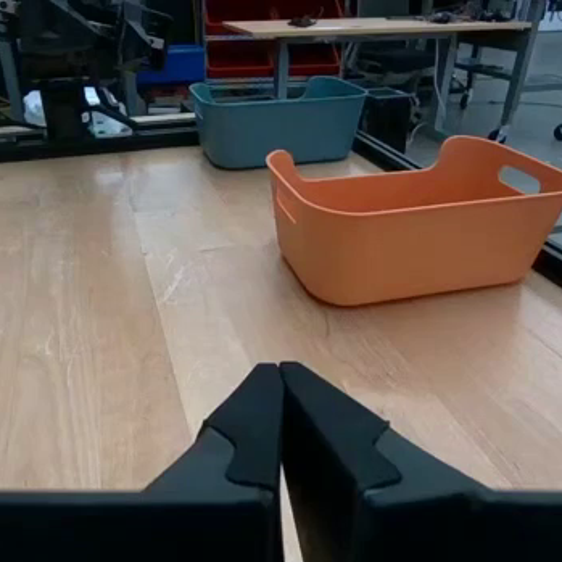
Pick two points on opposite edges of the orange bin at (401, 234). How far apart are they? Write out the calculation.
Actual size ~ 19.5 cm
Edges: (277, 230), (560, 209)
Size in the image = sqrt((560 - 277)**2 + (230 - 209)**2) = 284 px
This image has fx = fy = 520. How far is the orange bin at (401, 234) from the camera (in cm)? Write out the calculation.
Depth = focal length * actual size / size in the image = 520 * 19.5 / 284 = 35.7 cm
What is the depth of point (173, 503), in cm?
3.4
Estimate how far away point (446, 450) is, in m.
0.262
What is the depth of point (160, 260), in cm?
43.7
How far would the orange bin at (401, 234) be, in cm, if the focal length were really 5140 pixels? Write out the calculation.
Depth = focal length * actual size / size in the image = 5140 * 19.5 / 284 = 352.9 cm
